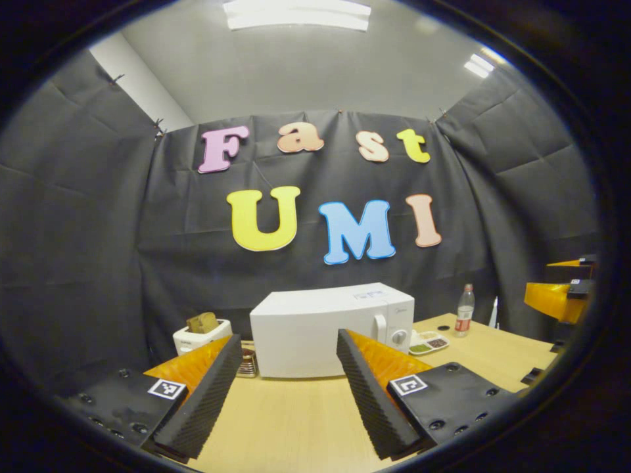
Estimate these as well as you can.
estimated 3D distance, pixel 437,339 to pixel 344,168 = 1.020 m.
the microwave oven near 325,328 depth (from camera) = 0.495 m.
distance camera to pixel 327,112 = 1.182 m.
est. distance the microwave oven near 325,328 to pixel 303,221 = 0.628 m.
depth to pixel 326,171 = 1.065 m.
